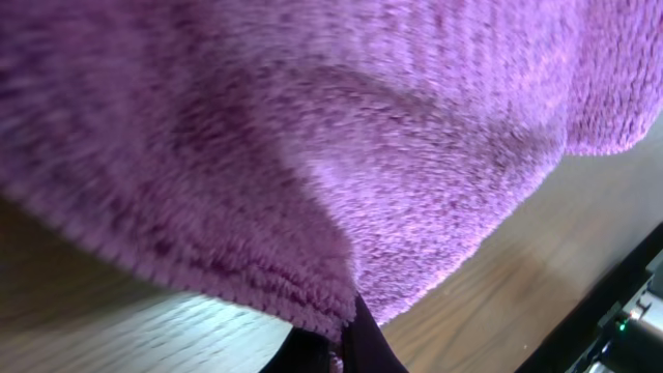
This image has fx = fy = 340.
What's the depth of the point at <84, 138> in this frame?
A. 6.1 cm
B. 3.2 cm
A
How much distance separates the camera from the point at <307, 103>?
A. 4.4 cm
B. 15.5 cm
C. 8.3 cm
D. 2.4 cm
C
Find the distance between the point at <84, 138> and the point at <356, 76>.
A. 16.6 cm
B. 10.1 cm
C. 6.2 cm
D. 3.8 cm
C
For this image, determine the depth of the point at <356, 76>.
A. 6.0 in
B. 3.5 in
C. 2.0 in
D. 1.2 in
B
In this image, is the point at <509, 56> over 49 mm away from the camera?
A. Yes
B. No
A
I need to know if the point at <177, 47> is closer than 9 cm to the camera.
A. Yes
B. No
A
